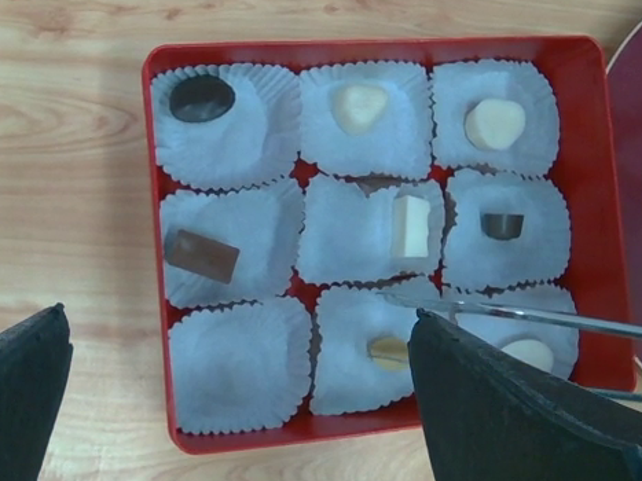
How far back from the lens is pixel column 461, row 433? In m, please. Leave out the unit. 0.119
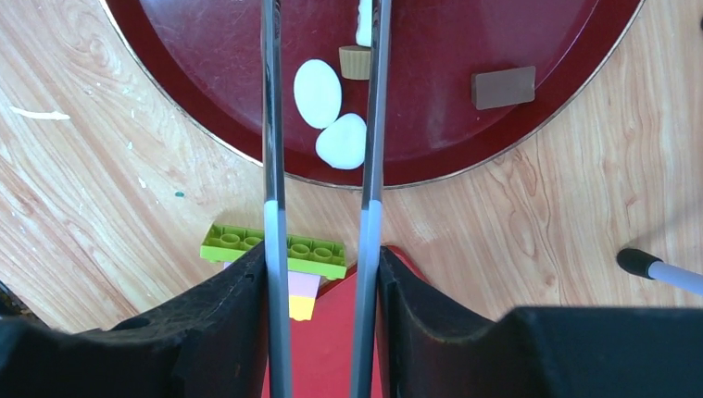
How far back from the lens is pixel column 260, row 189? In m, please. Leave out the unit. 0.272
